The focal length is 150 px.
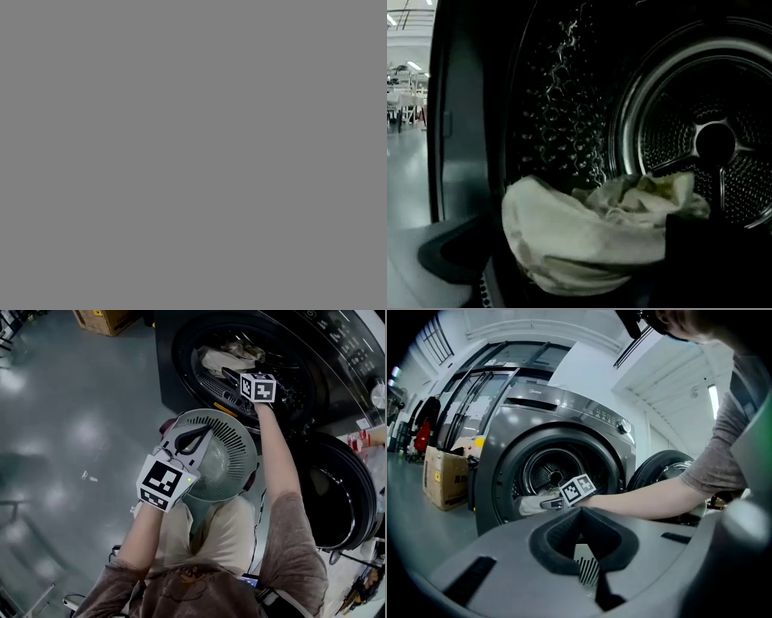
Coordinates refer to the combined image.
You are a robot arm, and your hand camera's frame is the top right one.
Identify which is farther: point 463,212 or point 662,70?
point 662,70

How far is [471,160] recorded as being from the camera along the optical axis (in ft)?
0.54

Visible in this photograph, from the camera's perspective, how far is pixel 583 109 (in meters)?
0.38

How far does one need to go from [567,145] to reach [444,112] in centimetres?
27.3

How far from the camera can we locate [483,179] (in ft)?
0.57

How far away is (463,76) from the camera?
5.05 inches

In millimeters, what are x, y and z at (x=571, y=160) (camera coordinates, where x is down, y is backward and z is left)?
(17, -380, 22)

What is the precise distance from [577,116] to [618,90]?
15.3 cm

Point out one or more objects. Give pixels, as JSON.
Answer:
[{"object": "drum", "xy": [719, 142]}]

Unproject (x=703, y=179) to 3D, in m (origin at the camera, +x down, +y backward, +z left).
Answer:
(0.064, -0.285, -0.292)

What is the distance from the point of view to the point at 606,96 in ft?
1.31

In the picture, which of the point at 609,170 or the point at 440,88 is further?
the point at 609,170

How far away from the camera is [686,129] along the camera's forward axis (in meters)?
0.32

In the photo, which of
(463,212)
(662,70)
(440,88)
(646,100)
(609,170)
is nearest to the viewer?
(440,88)

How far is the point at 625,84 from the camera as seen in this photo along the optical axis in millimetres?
385

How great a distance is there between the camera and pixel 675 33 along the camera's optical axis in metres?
0.26

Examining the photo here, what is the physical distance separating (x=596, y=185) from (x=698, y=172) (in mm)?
275

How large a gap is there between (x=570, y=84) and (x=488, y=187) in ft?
0.94
